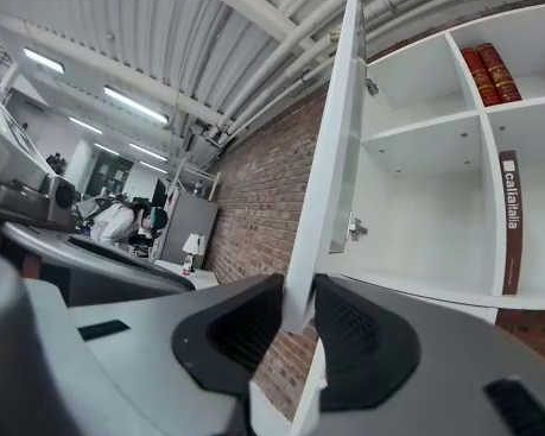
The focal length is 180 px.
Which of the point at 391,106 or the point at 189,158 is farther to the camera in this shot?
the point at 189,158

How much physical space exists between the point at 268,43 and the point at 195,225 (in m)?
2.093

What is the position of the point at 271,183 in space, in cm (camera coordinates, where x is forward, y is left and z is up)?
(138.7, 1.3, 26.7)

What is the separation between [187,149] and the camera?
371.0 cm

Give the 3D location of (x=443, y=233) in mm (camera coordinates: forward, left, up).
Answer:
(341, -432, -58)

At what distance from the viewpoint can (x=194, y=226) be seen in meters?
2.141

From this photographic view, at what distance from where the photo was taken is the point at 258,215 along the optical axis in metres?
1.425

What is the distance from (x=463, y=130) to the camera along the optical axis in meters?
0.196

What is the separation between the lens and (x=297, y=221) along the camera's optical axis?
3.297 feet

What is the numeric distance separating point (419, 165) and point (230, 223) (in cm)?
173.6

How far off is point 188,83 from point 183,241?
210.9 cm

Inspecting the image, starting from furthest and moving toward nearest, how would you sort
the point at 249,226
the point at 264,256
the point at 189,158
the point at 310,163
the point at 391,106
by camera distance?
the point at 189,158 > the point at 249,226 > the point at 264,256 > the point at 310,163 > the point at 391,106

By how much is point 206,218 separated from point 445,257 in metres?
2.258

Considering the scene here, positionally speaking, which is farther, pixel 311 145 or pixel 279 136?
pixel 279 136

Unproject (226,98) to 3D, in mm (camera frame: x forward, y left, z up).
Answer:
(2182, 706, 1643)

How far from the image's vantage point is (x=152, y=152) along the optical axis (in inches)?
158.83

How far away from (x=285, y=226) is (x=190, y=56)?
2190 millimetres

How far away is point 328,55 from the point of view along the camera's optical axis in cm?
94.4

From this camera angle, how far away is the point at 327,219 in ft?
0.350

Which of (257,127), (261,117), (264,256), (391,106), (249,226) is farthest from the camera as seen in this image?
(257,127)

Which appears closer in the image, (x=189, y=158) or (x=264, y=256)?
(x=264, y=256)

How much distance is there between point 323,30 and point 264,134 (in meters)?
1.186

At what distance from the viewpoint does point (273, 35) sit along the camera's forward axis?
953 millimetres
